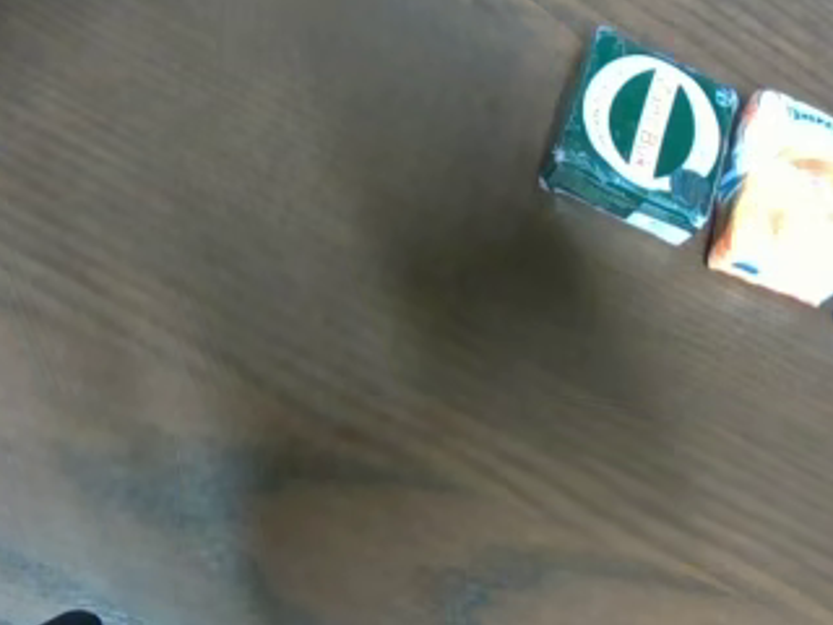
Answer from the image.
Q1. In this image, is the green pack @ x=639, y=152 narrower than 6 inches? (yes/no)
A1. Yes

Q2. What's the distance from my viewpoint to the green pack @ x=639, y=152? Report lengths in inches. Use a full sentence.
A2. From where the picture was taken, the green pack @ x=639, y=152 is about 12.1 inches away.

